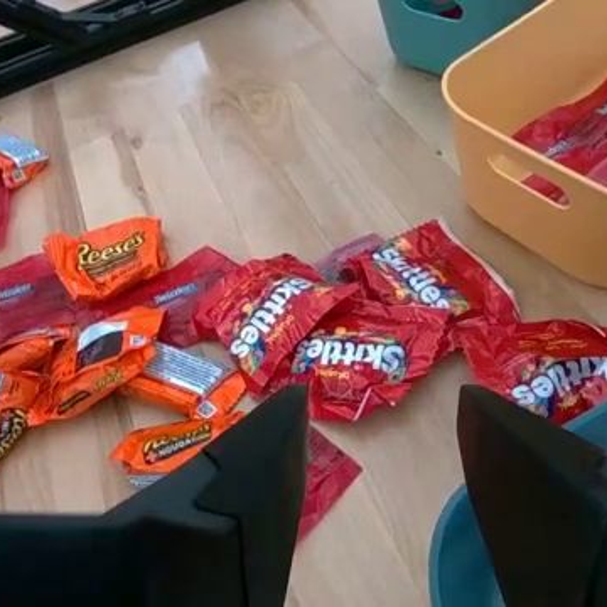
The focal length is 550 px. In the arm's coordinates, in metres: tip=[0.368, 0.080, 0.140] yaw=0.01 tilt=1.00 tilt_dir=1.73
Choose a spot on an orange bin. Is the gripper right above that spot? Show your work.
Orange bin: pixel (602, 236)
Where the gripper would land: (442, 555)
Offset right in the image ≈ 0.087 m
Offset up in the image ≈ 0.120 m
Image right, in the arm's axes = (cos(yaw), sin(yaw)) = (cos(0.01), sin(0.01)) = (1.000, 0.010)
Image up, in the arm's axes = (-sin(yaw), cos(yaw)) = (-0.010, 1.000)
Move = offset right * image right + offset up * image up = 0.087 * (1.000, 0.010) + 0.120 * (-0.010, 1.000) = (0.086, 0.121) m
Goal = tip + move = (0.368, 0.080) + (0.086, 0.121) = (0.454, 0.201) m
Distance to move = sqrt(0.086^2 + 0.121^2) = 0.148 m
Lined up (within 0.02 m)? 0.148 >= 0.02, so no
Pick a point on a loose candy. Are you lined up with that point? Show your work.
Loose candy: pixel (297, 338)
Where the gripper would land: (442, 555)
Offset right in the image ≈ -0.059 m
Offset up in the image ≈ 0.099 m
Image right, in the arm's axes = (cos(yaw), sin(yaw)) = (cos(0.01), sin(0.01)) = (1.000, 0.010)
Image up, in the arm's axes = (-sin(yaw), cos(yaw)) = (-0.010, 1.000)
Move = offset right * image right + offset up * image up = -0.059 * (1.000, 0.010) + 0.099 * (-0.010, 1.000) = (-0.060, 0.098) m
Goal = tip + move = (0.368, 0.080) + (-0.060, 0.098) = (0.308, 0.178) m
Distance to move = sqrt((-0.060)^2 + 0.098^2) = 0.115 m
Lined up (within 0.02 m)? 0.115 >= 0.02, so no
